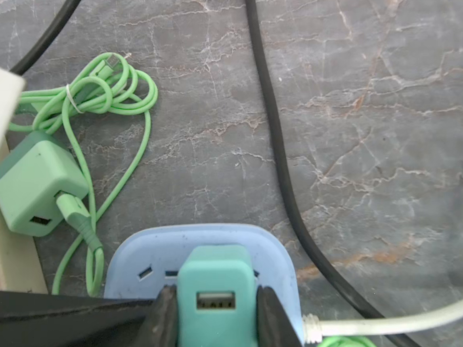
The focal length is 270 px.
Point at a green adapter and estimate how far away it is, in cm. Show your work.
Pixel: (38, 172)
Edges: (11, 151), (61, 220)
Span in the image = sqrt((61 - 11)^2 + (220 - 151)^2) = 85 px
Real span: about 5.0 cm
Depth = focal length * real span / span in the image = 270 * 5.0 / 85 = 15.9 cm
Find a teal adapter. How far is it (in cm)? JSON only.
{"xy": [215, 275], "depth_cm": 8.5}
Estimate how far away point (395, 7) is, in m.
0.190
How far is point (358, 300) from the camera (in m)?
0.139
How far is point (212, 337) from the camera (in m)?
0.082
